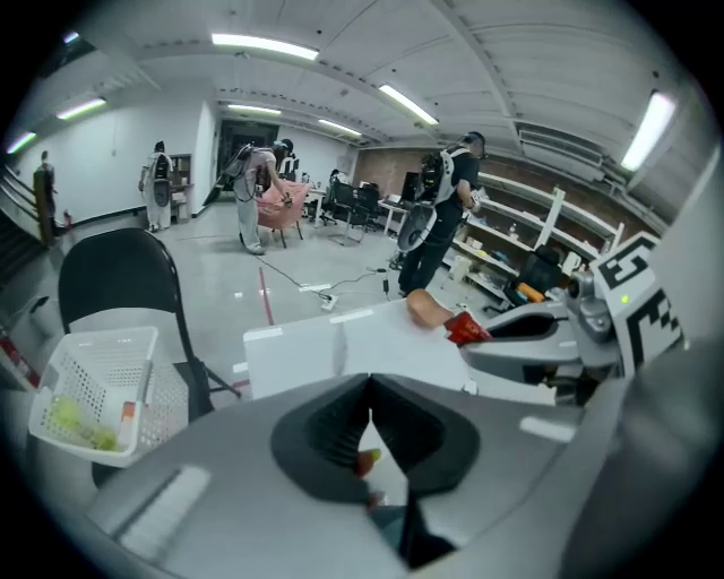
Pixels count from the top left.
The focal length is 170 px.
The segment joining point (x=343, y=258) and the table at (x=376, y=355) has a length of 189 centimetres.
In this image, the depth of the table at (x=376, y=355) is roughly 56 centimetres.
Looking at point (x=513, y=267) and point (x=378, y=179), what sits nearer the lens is point (x=513, y=267).
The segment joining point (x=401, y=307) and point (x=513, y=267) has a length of 265 centimetres.
